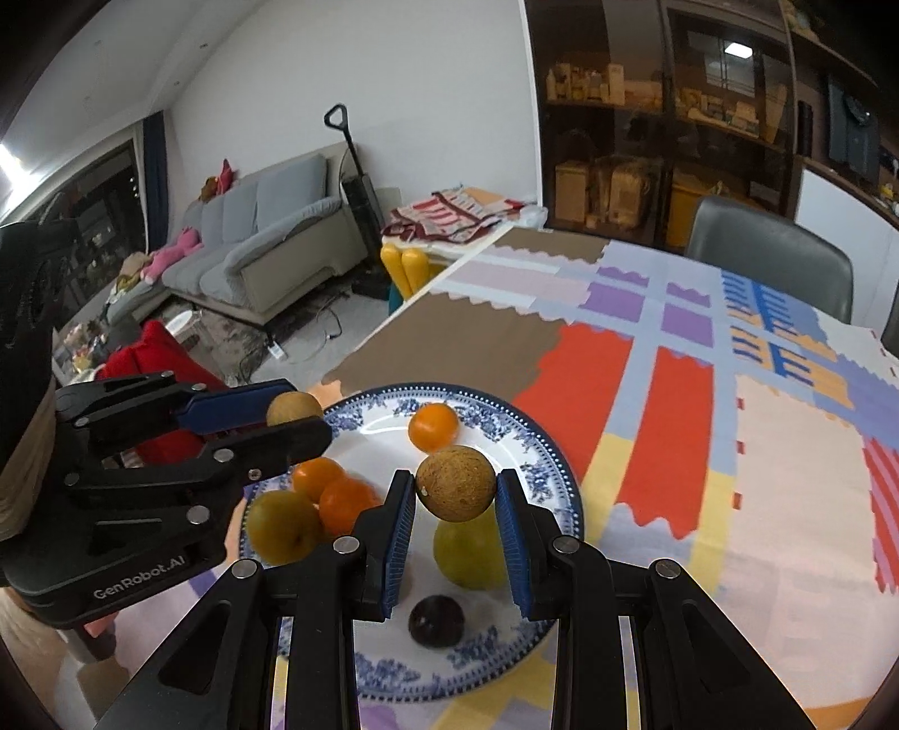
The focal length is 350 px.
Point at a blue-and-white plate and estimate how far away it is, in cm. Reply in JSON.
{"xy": [394, 670], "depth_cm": 12.8}
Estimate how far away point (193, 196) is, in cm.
279.1
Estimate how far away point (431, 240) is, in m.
1.13
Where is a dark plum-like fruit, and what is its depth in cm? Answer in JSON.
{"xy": [435, 619], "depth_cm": 13.4}
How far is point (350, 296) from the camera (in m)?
1.97
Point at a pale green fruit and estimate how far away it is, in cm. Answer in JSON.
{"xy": [470, 559], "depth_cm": 14.5}
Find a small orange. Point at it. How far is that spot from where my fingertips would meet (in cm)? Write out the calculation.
Where the fingertips would meet: at (457, 482), depth: about 12.9 cm
Small orange: at (435, 421), depth: about 22.2 cm
Ahead = object depth - fingertip depth = 22.2 - 12.9 = 9.3 cm
Right of the fingertips: about -1.4 cm
Down from the fingertips: about -1.4 cm
Straight-line distance = sqrt(ahead^2 + right^2 + down^2) = sqrt(9.3^2 + (-1.4)^2 + (-1.4)^2) = 9.5 cm
